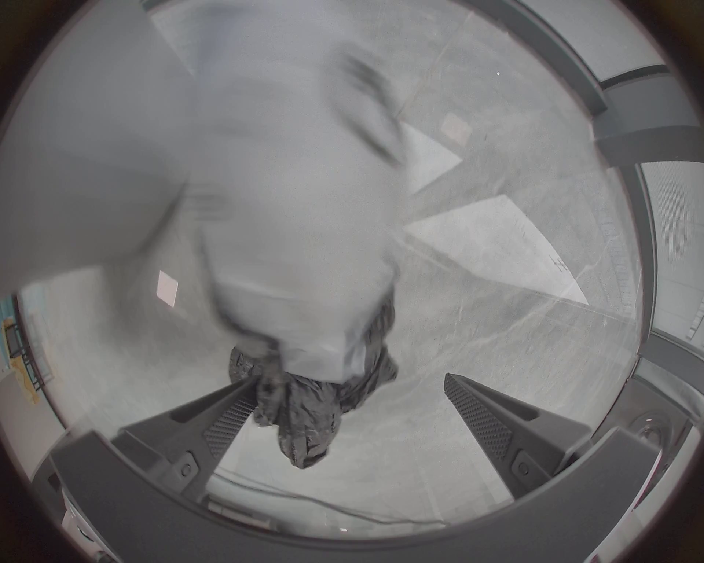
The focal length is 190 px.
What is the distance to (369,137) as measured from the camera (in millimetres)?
102

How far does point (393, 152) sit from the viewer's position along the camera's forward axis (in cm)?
10.7

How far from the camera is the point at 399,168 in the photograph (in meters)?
0.110

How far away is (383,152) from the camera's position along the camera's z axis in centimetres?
10.6

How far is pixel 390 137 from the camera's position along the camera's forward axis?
0.104 meters

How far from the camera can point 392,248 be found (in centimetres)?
11.1

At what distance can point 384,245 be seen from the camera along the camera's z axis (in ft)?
0.365
